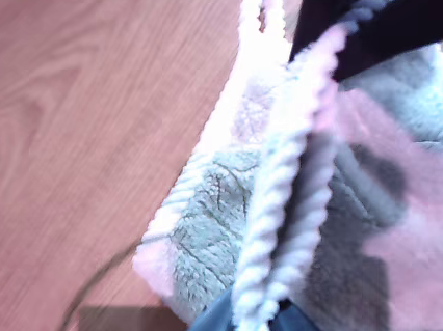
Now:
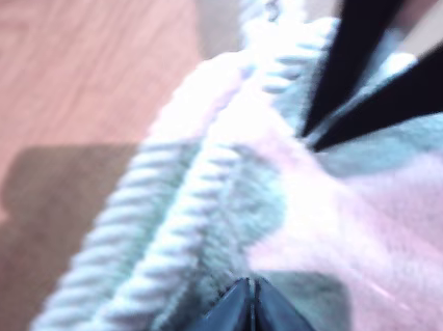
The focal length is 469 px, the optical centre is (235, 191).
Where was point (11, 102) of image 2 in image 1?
[87, 99]
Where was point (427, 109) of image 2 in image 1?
moved
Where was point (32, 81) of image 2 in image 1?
[100, 84]
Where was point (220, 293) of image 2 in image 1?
moved
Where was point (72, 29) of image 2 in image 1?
[126, 47]
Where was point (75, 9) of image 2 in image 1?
[128, 33]
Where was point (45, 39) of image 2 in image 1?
[108, 56]
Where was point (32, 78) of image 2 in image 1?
[100, 82]
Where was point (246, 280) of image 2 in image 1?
moved
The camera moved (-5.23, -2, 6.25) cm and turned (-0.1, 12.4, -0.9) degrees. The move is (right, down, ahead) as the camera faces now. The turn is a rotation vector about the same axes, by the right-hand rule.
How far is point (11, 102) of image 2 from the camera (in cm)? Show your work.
Match in image 1: (87, 99)
Lens distortion: small
Corrected for the turn = (87, 99) rotated by (0.1, -12.4, 0.9) degrees = (-33, 86)
Disparity in x = -33 - 11 = -44 px
Pixels from centre = -33 - 235 = -268 px
Depth = (focal length * move right - pixels from centre * move ahead) / disparity = (469 * (-5.23) - (-268) * 6.25) / (-44) = (-2452.87 - (-1675)) / (-44) = -777.87 / (-44) = 17.7 cm
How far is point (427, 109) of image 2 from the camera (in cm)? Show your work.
Match in image 1: it moved, so can't triangulate
Depth by eye ~ 10.3 cm
